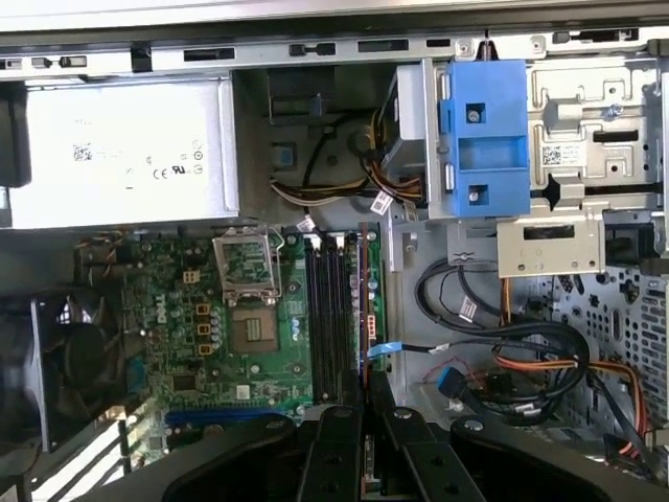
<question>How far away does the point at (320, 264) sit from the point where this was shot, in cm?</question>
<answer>roughly 37.0 centimeters</answer>
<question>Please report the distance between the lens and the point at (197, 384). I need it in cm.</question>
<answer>roughly 38.1 centimeters</answer>
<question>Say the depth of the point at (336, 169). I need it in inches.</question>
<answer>roughly 15.0 inches</answer>
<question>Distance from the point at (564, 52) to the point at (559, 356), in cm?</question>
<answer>roughly 21.4 centimeters</answer>
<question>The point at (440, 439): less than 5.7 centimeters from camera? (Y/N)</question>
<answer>N</answer>
